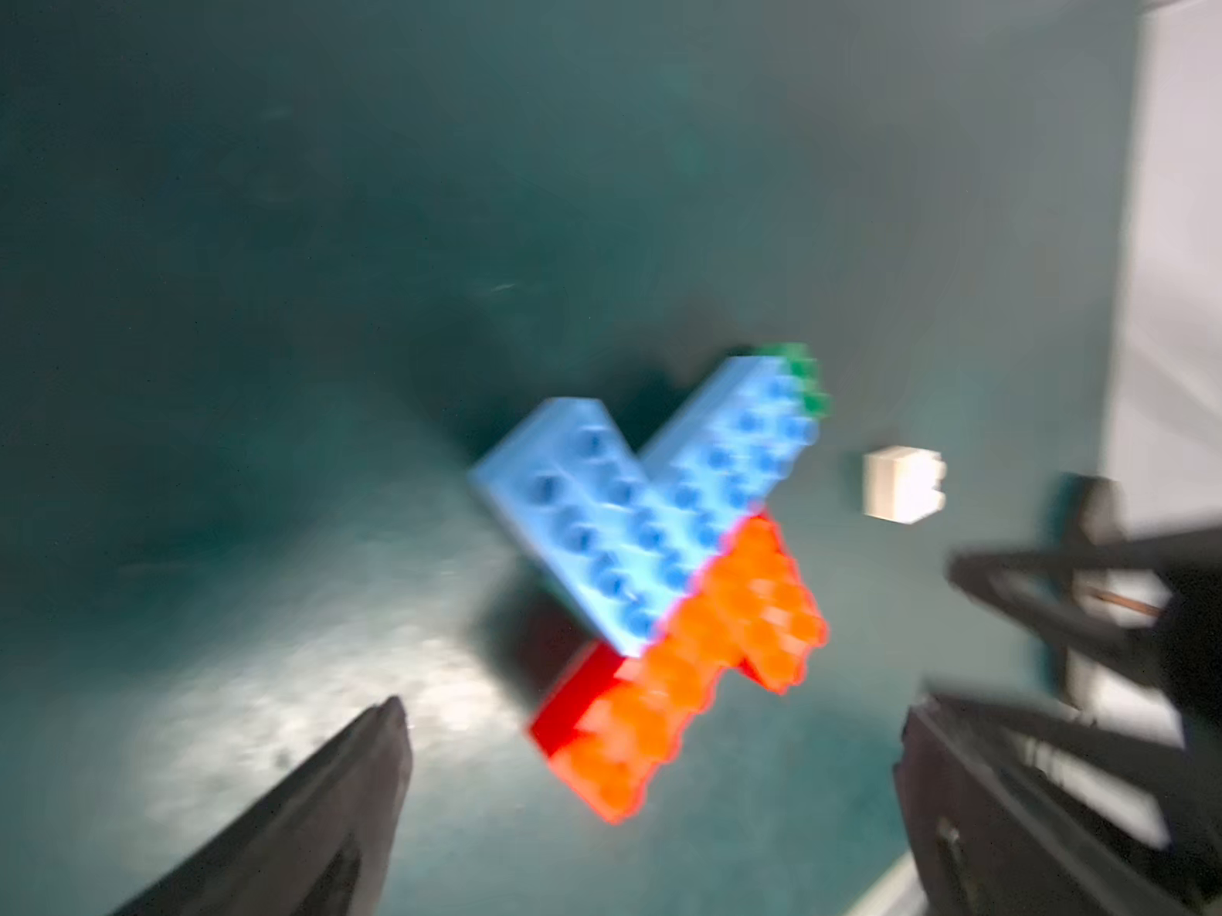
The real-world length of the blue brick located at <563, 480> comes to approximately 0.06 meters.
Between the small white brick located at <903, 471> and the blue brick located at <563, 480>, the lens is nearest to the blue brick.
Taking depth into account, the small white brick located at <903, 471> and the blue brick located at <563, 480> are 0.21 meters apart.
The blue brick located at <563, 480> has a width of 0.03 meters.
